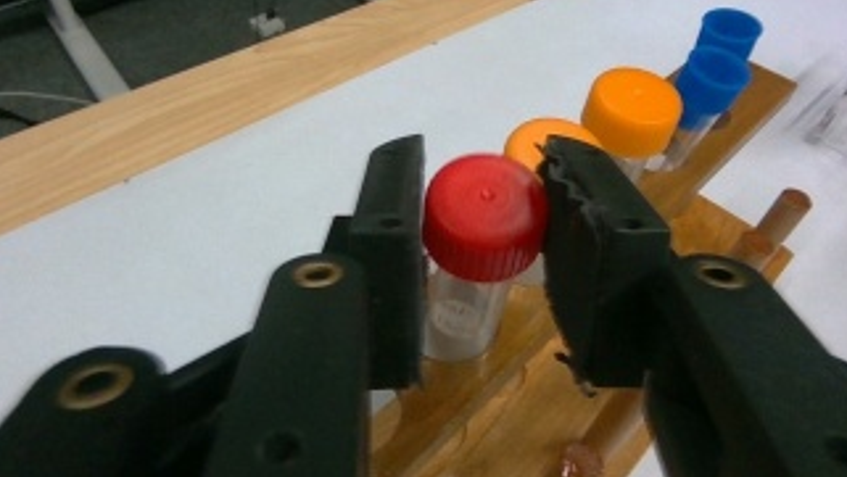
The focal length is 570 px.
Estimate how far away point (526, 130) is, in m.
0.108
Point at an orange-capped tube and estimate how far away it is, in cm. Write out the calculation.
Pixel: (634, 104)
Opposite edges: (597, 77), (666, 146)
Size in pixels = √((666 - 597)² + (146 - 77)²) = 98 px
Physical size ≈ 2.2 cm
Distance = focal length · physical size / size in pixels = 570 · 2.2 / 98 = 12.8 cm
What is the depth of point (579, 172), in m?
0.085
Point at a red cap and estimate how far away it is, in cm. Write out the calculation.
Pixel: (486, 198)
Opposite edges: (485, 156), (485, 280)
Size in pixels = 280 - 156 = 124 px
Physical size ≈ 1.9 cm
Distance = focal length · physical size / size in pixels = 570 · 1.9 / 124 = 8.7 cm
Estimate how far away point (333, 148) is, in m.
0.298
